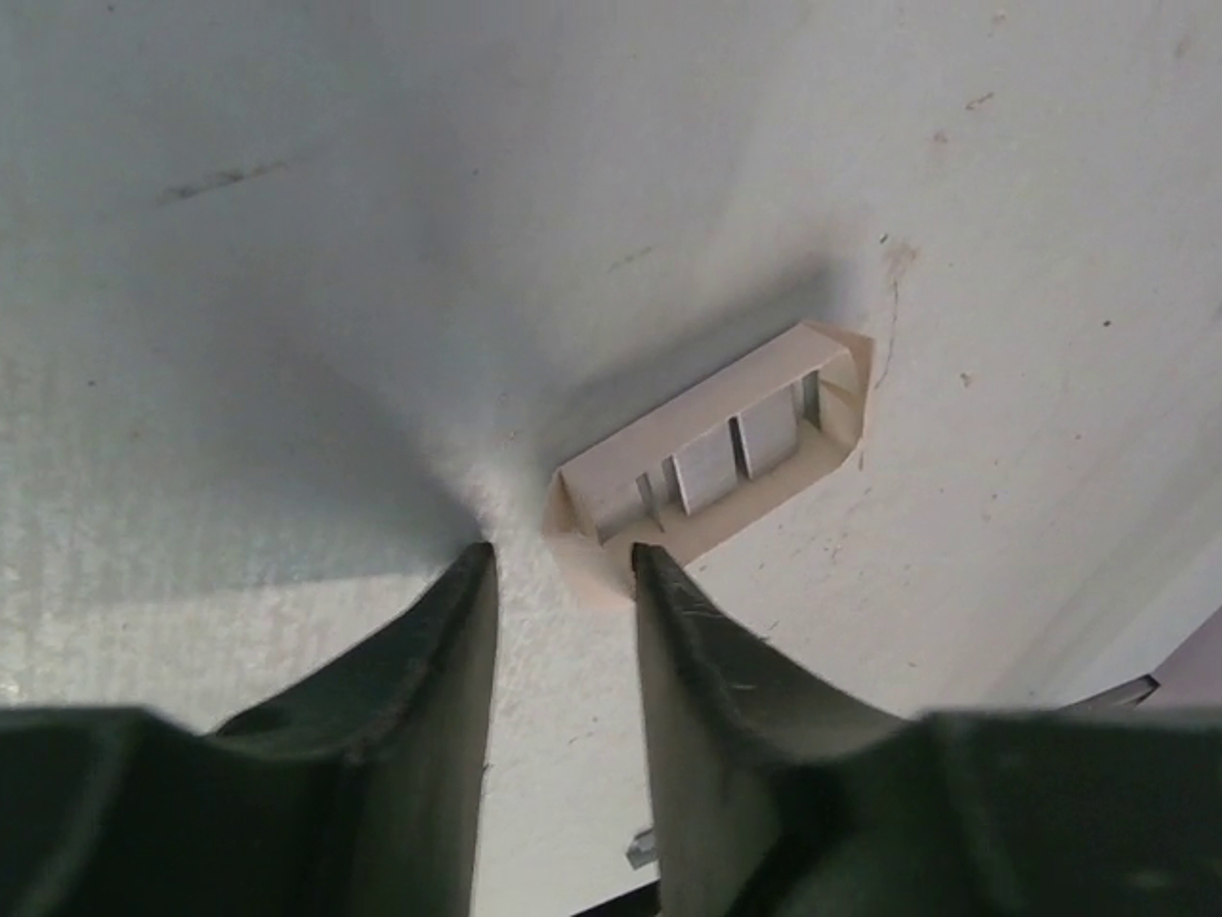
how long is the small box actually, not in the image About 6.9 centimetres.
